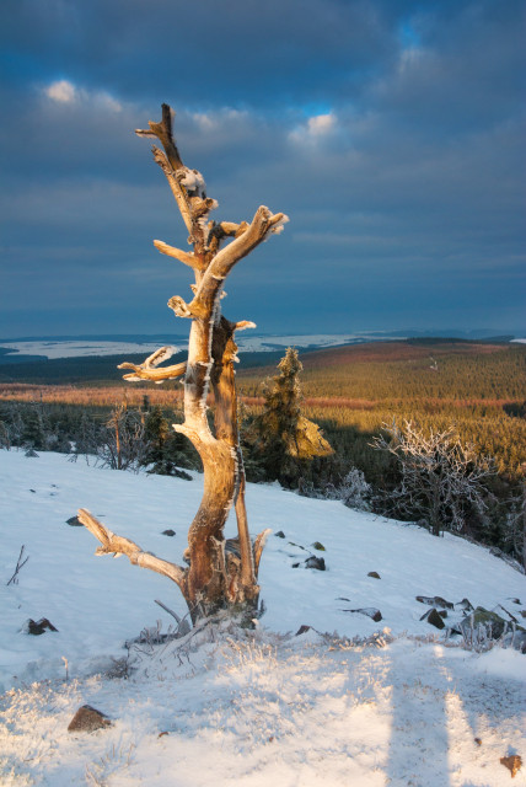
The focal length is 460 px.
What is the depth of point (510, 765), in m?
2.652
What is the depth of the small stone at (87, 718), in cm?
329.9
